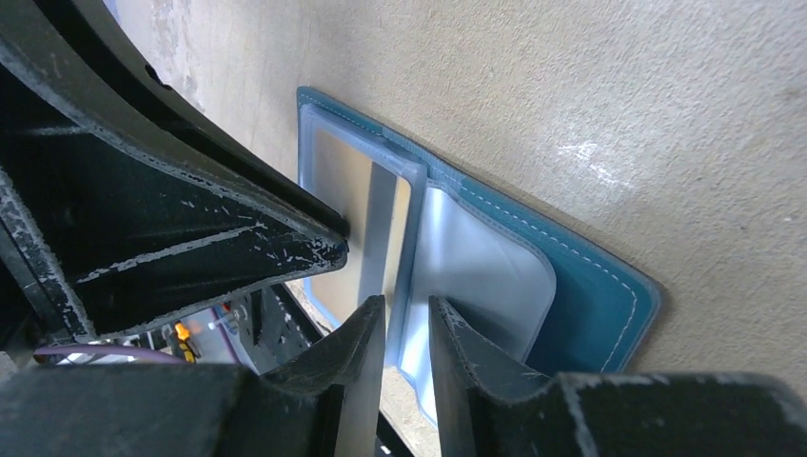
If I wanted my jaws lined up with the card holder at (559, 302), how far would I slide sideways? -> right by 40mm
